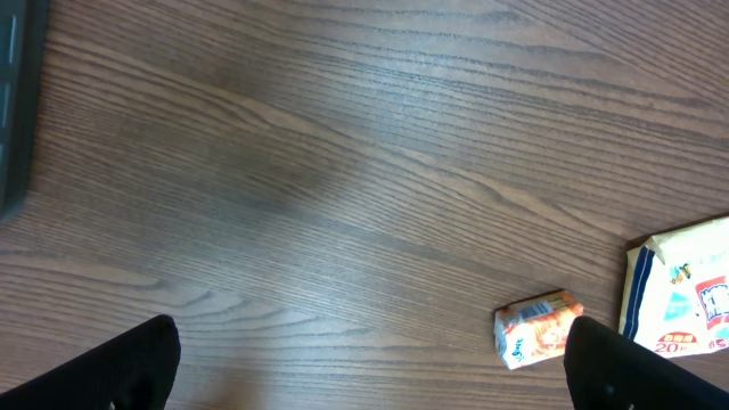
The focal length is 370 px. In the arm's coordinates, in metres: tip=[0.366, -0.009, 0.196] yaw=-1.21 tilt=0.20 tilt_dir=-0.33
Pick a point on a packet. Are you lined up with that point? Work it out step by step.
Packet: pixel (532, 325)
Going straight down, the gripper lands at: (330, 171)
Offset right in the image: about 0.172 m
Offset up in the image: about -0.133 m
Image right, in the arm's axes = (cos(yaw), sin(yaw)) = (cos(-1.21), sin(-1.21)) = (0.353, -0.936)
Image up, in the arm's axes = (-sin(yaw), cos(yaw)) = (0.936, 0.353)
Move = offset right * image right + offset up * image up = 0.172 * (0.353, -0.936) + (-0.133) * (0.936, 0.353) = (-0.064, -0.208) m
New position = tip + move = (0.366, -0.009) + (-0.064, -0.208) = (0.302, -0.217) m
Length of the move = sqrt((-0.064)^2 + (-0.208)^2) = 0.218 m
Lined up (within 0.02 m)? 0.218 >= 0.02, so no
